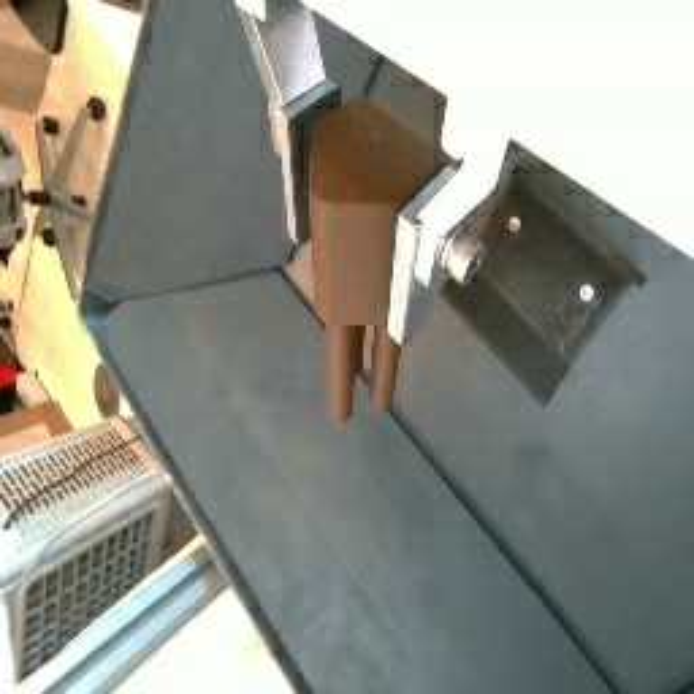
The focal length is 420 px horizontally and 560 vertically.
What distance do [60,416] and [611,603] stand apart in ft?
7.776

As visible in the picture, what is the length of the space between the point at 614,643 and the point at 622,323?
224mm

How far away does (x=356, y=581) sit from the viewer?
0.413 metres

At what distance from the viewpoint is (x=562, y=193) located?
36.9 centimetres

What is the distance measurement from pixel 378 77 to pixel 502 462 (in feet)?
1.060

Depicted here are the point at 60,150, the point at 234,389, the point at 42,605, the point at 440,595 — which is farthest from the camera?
the point at 60,150

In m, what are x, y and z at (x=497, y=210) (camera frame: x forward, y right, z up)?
(0.391, 0.147, 0.095)

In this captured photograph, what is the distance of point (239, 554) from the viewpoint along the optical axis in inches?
16.65

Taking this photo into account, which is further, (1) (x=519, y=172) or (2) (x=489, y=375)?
(2) (x=489, y=375)

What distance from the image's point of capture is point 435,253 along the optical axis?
10.8 centimetres

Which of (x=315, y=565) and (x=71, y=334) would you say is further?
(x=71, y=334)

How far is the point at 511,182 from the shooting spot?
382 millimetres

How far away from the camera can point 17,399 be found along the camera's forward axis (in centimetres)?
219.3

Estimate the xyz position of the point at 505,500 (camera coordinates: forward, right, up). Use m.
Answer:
(0.424, 0.167, -0.116)

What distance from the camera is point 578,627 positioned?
0.402 m

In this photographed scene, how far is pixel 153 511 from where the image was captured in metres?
1.316

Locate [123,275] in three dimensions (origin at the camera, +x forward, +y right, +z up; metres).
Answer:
(0.506, -0.259, 0.065)

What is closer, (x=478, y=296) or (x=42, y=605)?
(x=478, y=296)

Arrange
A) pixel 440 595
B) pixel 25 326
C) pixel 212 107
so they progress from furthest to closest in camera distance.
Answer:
pixel 25 326 > pixel 212 107 > pixel 440 595

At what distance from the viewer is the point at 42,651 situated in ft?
3.992

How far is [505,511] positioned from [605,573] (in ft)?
0.304

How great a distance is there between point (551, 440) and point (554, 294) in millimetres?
104

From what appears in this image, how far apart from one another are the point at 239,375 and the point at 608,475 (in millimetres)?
376
